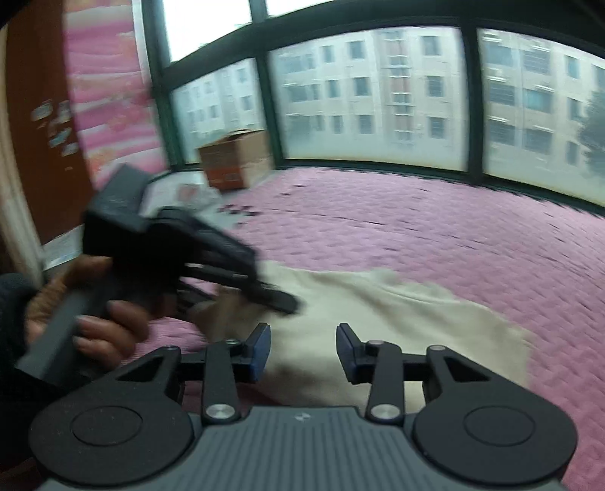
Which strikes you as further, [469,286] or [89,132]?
[89,132]

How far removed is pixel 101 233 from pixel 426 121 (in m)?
0.703

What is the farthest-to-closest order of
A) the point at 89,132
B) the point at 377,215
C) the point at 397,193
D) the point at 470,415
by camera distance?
1. the point at 89,132
2. the point at 397,193
3. the point at 377,215
4. the point at 470,415

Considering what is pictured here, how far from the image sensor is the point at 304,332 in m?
0.223

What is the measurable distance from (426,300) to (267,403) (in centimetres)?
17.1

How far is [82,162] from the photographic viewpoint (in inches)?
29.93

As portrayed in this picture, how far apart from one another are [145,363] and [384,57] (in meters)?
0.766

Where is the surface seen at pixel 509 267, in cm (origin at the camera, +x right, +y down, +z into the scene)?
(27.1, 0.8, 29.6)

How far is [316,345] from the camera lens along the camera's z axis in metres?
0.208

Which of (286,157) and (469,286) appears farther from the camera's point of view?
(286,157)

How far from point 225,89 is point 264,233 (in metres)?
0.739

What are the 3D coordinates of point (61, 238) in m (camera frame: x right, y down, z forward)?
(-0.879, -0.085, 0.741)

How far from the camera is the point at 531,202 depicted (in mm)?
446

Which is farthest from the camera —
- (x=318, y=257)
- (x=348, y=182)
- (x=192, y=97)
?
(x=192, y=97)

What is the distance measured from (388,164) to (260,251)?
474mm

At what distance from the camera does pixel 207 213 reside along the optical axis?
637 mm

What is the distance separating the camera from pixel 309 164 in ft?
2.712

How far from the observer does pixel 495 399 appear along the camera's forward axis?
52mm

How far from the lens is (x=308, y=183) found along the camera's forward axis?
0.662m

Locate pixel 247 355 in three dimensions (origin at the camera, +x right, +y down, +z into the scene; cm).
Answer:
(-2.0, 3.4, 9.7)

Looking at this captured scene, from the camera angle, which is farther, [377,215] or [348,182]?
[348,182]

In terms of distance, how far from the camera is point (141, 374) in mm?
74

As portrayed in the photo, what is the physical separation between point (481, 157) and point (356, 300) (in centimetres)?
53.1
